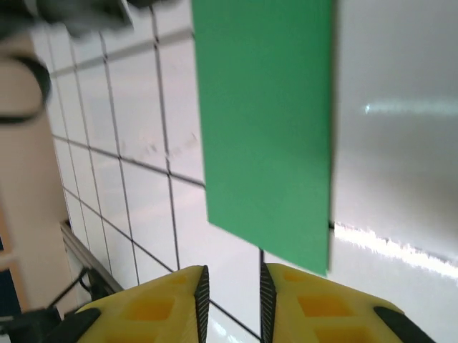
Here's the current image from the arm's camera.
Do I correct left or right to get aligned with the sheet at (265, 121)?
Right, that's it.
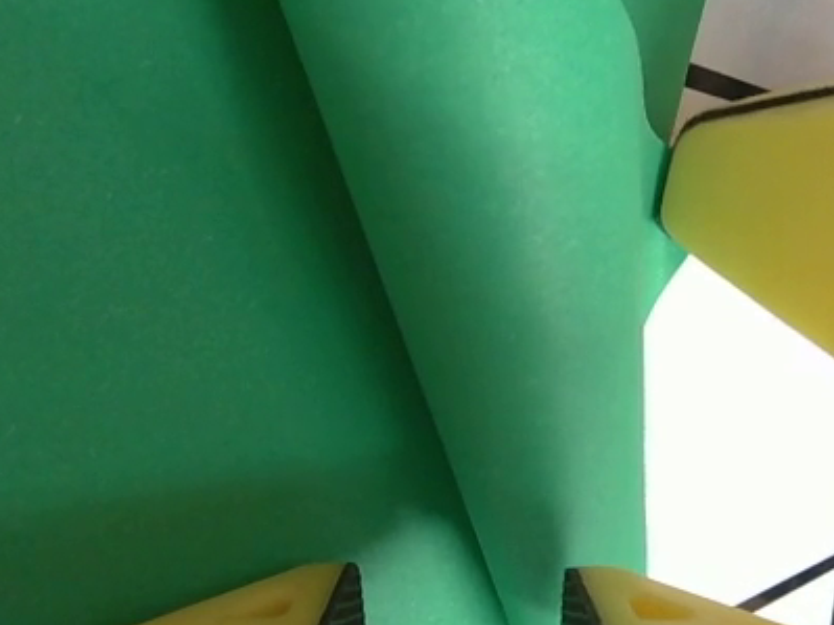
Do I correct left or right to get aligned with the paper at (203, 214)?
Left, that's it.
